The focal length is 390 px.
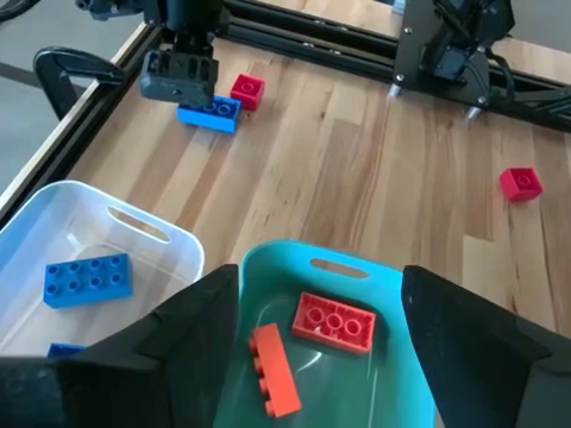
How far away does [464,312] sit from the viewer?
0.250 ft

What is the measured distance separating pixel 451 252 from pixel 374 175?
0.375 feet

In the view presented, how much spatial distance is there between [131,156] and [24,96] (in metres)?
1.461

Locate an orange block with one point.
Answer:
(275, 369)

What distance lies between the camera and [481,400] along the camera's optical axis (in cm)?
7.0

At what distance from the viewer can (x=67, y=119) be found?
0.404m

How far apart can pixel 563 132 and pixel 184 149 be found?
0.475 m

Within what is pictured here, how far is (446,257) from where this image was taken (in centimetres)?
38.0

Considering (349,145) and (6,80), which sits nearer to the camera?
(349,145)

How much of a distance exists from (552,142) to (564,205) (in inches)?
3.83

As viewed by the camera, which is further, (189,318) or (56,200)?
(56,200)

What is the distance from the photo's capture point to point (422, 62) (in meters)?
0.494

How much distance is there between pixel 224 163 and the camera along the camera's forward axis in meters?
0.412

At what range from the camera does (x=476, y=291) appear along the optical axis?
1.193 feet

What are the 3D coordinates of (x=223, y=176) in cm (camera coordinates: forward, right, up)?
(40.3, -6.5, 3.9)

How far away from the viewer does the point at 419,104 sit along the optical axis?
1.601ft

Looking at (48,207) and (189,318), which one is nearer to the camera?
(189,318)

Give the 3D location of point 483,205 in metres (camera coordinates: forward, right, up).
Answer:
(0.417, 0.218, 0.010)
